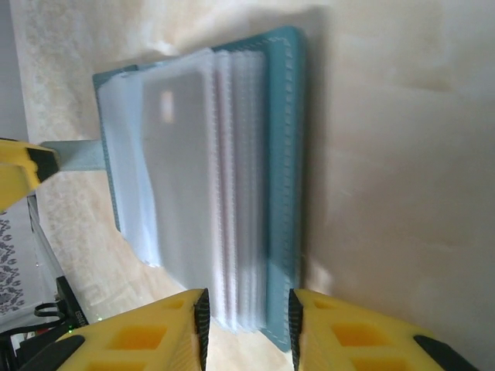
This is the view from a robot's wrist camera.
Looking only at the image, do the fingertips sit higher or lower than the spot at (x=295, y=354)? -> higher
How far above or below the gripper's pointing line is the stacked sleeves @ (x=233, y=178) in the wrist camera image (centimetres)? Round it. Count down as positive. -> -3
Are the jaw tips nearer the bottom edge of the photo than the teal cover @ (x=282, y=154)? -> yes
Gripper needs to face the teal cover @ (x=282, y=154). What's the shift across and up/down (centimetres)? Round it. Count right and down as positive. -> (1, -4)
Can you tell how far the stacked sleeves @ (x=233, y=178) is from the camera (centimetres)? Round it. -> 9
